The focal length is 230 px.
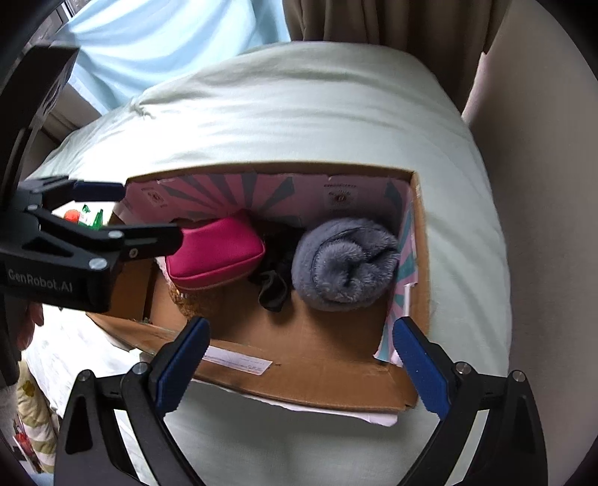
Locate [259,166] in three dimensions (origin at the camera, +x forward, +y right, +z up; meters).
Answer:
(0.165, -0.030, 0.067)

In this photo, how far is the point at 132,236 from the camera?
0.09 meters

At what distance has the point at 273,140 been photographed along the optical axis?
0.959ft

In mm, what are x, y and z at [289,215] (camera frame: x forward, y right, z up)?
(210, -9, 36)

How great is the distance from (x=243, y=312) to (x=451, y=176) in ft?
0.96

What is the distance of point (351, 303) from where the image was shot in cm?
15.6

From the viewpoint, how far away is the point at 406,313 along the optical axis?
0.13m

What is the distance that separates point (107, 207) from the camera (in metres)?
0.34

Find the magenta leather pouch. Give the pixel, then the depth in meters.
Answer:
[217,256], 0.182 meters

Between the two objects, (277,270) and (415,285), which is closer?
(415,285)

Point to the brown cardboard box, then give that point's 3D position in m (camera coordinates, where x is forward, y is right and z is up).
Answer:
[336,368], at (0.163, 0.030, -0.090)

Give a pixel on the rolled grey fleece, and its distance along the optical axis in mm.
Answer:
(346,264), 147 mm

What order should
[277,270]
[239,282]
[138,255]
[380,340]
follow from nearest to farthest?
1. [138,255]
2. [380,340]
3. [277,270]
4. [239,282]

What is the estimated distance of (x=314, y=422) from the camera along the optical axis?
0.18 metres

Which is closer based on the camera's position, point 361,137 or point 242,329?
point 242,329

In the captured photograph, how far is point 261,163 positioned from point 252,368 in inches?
5.94

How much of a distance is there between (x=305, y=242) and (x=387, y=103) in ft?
0.92

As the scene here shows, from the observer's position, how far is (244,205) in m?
0.21

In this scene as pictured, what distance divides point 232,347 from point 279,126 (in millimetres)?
296

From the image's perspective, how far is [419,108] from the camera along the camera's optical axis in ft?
0.89
